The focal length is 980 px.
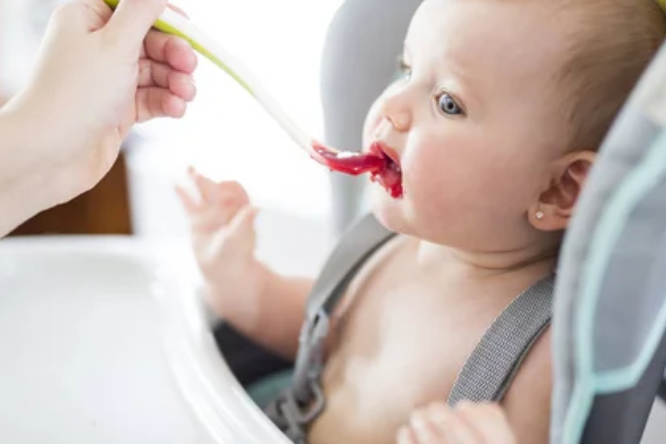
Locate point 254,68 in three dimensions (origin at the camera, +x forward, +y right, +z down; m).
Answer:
(1.07, -0.09, -0.17)

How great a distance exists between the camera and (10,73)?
54.9 inches

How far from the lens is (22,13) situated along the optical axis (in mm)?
1366

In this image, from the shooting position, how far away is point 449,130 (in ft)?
1.93

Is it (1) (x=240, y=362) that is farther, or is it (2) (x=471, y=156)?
(1) (x=240, y=362)

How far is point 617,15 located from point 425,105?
4.8 inches

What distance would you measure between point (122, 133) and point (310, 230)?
551 millimetres

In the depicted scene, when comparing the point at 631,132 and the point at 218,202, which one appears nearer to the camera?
the point at 631,132

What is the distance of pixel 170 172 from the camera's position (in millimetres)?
1375

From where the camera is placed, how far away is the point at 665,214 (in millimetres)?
425

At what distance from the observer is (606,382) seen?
466 mm

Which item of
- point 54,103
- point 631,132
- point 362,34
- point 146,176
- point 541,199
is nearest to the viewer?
point 631,132

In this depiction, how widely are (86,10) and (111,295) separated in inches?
10.5

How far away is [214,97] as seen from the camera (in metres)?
1.12

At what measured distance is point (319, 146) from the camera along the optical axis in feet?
2.16

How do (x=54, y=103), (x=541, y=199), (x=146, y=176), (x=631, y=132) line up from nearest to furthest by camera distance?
1. (x=631, y=132)
2. (x=54, y=103)
3. (x=541, y=199)
4. (x=146, y=176)

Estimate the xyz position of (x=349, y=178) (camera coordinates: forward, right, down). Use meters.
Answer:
(0.76, 0.01, -0.03)

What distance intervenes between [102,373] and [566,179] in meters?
0.34

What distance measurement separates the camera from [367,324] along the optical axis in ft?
2.28

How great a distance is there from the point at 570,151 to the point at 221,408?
27cm

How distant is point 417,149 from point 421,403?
0.52ft

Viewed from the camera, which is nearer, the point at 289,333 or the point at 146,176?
the point at 289,333

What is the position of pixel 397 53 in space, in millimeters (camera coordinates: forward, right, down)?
(720, 47, -124)
